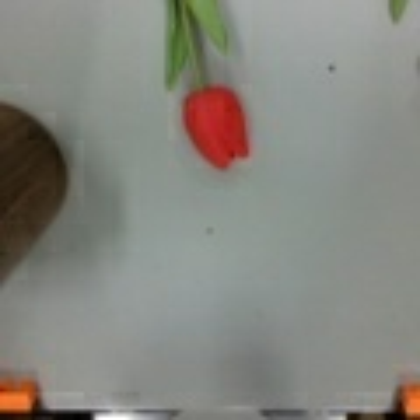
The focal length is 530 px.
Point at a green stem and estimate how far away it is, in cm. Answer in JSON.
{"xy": [194, 54], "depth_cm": 28.4}
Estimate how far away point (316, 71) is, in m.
0.30
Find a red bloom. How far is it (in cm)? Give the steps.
Position in the image: (215, 117)
Edges: (217, 89), (217, 166)
Apparent size = 166 - 89 = 77 px
Physical size ≈ 4.2 cm
Distance from the camera = focal length · physical size / apparent size = 530 · 4.2 / 77 = 28.9 cm
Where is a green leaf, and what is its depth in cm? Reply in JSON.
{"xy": [208, 12], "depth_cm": 26.2}
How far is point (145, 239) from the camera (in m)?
0.34
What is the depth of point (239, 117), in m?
0.29
